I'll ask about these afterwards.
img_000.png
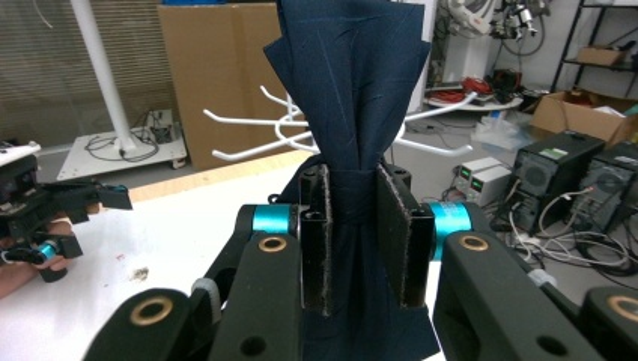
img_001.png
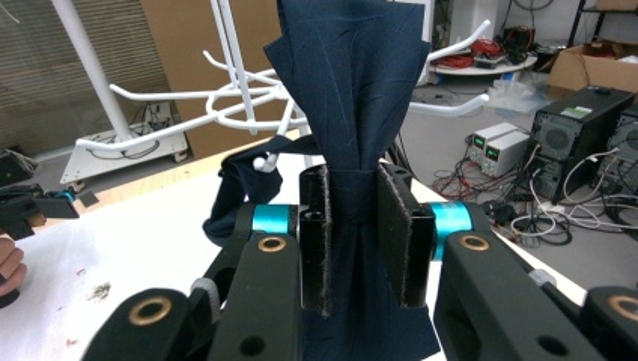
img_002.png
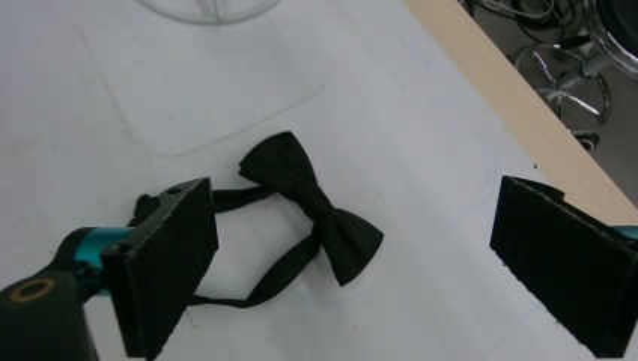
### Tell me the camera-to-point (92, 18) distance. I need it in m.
Close to 0.23m.

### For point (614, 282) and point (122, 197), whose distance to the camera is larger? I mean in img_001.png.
Point (614, 282) lies farther out.

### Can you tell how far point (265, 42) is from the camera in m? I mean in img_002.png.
That's 0.25m.

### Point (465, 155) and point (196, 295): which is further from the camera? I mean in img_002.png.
point (465, 155)

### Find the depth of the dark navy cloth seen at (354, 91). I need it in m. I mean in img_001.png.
That's 0.10m.

